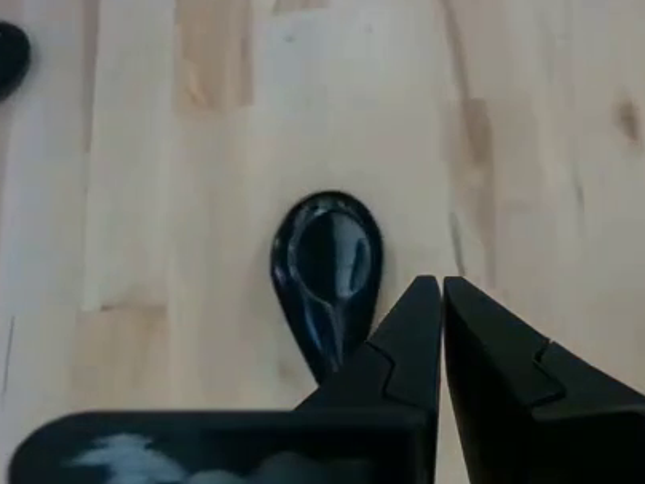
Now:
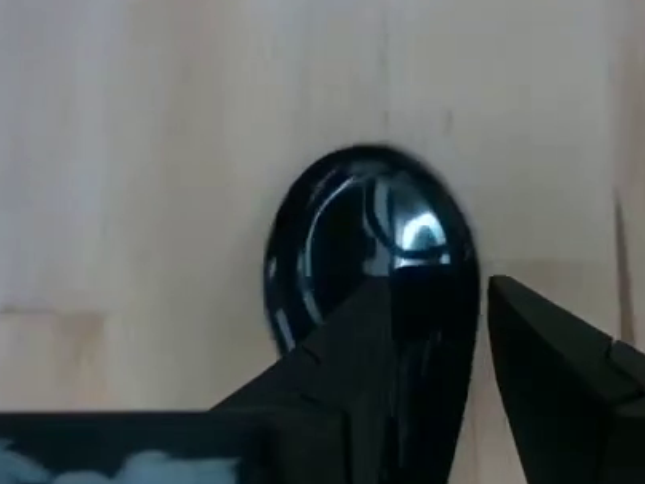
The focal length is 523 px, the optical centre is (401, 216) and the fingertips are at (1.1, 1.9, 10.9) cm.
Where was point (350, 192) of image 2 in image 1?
[316, 217]
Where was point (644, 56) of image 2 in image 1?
[457, 139]
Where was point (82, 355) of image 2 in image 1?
[152, 341]
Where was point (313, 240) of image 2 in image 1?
[297, 246]
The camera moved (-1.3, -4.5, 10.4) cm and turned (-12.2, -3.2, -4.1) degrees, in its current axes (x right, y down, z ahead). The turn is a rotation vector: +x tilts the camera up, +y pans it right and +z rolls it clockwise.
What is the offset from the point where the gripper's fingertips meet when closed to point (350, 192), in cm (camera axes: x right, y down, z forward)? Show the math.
In image 1: (316, 217)
Lens distortion: small
Corrected for the turn = (316, 217) rotated by (12.2, 3.2, 4.1) degrees = (348, 99)
Disparity in y = 99 - 192 = -93 px
Pixels from centre = 99 - 216 = -117 px
Depth = (focal length * move down - pixels from centre * move ahead) / disparity = (523 * (-4.5) - (-117) * 10.4) / (-93) = (-2353.5 - (-1216.8)) / (-93) = -1136.7 / (-93) = 12.2 cm
Right of the camera = (x - centre x) * depth / focal length = (350 - 401) * 12.2 / 523 = -1.2 cm
Down from the camera = (y - centre y) * depth / focal length = (192 - 216) * 12.2 / 523 = -0.6 cm
From the fingertips = (right, down, depth) - fingertips = (-1.2, -0.6, 12.2) - (1.1, 1.9, 10.9) = (-2.3, -2.5, 1.3) cm
Would the fingertips close on that exact spot? no
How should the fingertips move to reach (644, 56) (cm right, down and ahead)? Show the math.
In image 1: (457, 139)
Lens distortion: small
Corrected for the turn = (457, 139) rotated by (12.2, 3.2, 4.1) degrees = (501, 24)
Disparity in x = 501 - 644 = -143 px
Pixels from centre = 501 - 401 = 100 px
Depth = (focal length * move right - pixels from centre * move ahead) / disparity = (523 * (-1.3) - 100 * 10.4) / (-143) = (-679.9 - 1040) / (-143) = -1719.9 / (-143) = 12.0 cm
Right of the camera = (x - centre x) * depth / focal length = (644 - 401) * 12.0 / 523 = 5.6 cm
Down from the camera = (y - centre y) * depth / focal length = (56 - 216) * 12.0 / 523 = -3.7 cm
From the fingertips = (right, down, depth) - fingertips = (5.6, -3.7, 12.0) - (1.1, 1.9, 10.9) = (4.5, -5.6, 1.1) cm
Would the fingertips close on that exact spot? no
